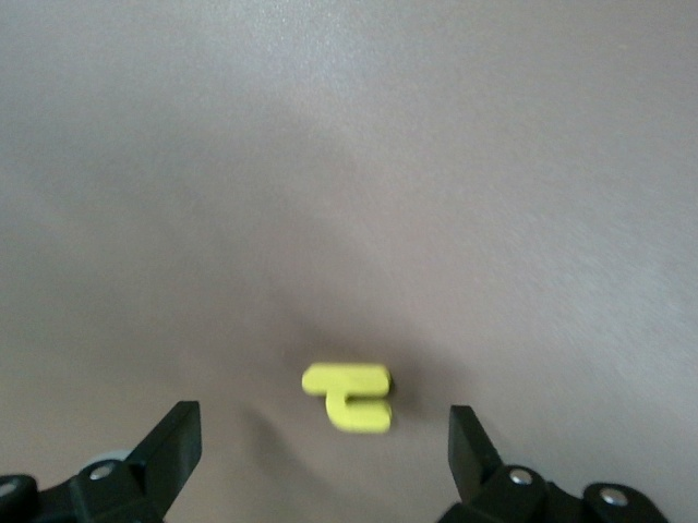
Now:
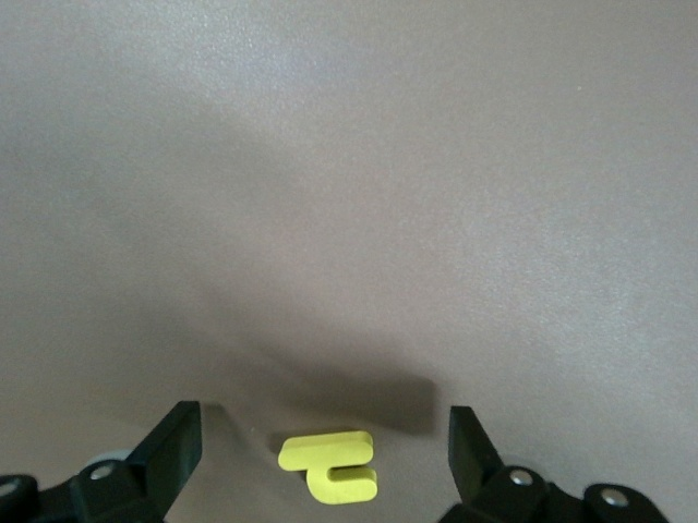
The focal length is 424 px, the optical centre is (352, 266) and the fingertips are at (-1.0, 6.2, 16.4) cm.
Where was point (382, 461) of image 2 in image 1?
[399, 401]
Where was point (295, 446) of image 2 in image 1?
[318, 370]
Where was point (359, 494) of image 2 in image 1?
[373, 425]
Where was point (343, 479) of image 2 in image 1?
[358, 409]
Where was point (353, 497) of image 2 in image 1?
[367, 428]
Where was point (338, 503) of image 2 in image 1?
[352, 432]
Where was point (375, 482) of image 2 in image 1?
[389, 417]
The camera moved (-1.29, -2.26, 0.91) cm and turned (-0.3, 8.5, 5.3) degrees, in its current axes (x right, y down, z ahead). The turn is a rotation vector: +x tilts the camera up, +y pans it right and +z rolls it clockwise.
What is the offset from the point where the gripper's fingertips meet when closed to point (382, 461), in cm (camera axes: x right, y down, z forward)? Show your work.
Same point in image 1: (399, 401)
Lens distortion: small
Corrected for the turn = (399, 401) rotated by (0.3, -8.5, -5.3) degrees = (348, 396)
Parallax in y = 396 - 461 = -65 px
Pixels from centre = 396 - 266 = 130 px
Depth = (focal length * move down - pixels from centre * move ahead) / parallax = (424 * (-2.26) - 130 * 0.91) / (-65) = (-958.24 - 118.3) / (-65) = -1076.54 / (-65) = 16.6 cm
Right of the camera = (x - centre x) * depth / focal length = (382 - 352) * 16.6 / 424 = 1.2 cm
Down from the camera = (y - centre y) * depth / focal length = (461 - 266) * 16.6 / 424 = 7.6 cm
From the fingertips = (right, down, depth) - fingertips = (1.2, 7.6, 16.6) - (-1.0, 6.2, 16.4) = (2.2, 1.4, 0.2) cm
Between the fingers? maybe
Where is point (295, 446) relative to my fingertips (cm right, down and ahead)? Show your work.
Same point in image 1: (318, 370)
Lens distortion: small
Corrected for the turn = (318, 370) rotated by (0.3, -8.5, -5.3) degrees = (264, 376)
Parallax in y = 376 - 446 = -70 px
Pixels from centre = 376 - 266 = 110 px
Depth = (focal length * move down - pixels from centre * move ahead) / parallax = (424 * (-2.26) - 110 * 0.91) / (-70) = (-958.24 - 100.1) / (-70) = -1058.34 / (-70) = 15.1 cm
Right of the camera = (x - centre x) * depth / focal length = (295 - 352) * 15.1 / 424 = -2.0 cm
Down from the camera = (y - centre y) * depth / focal length = (446 - 266) * 15.1 / 424 = 6.4 cm
From the fingertips = (right, down, depth) - fingertips = (-2.0, 6.4, 15.1) - (-1.0, 6.2, 16.4) = (-1.0, 0.2, -1.3) cm
Between the fingers? yes
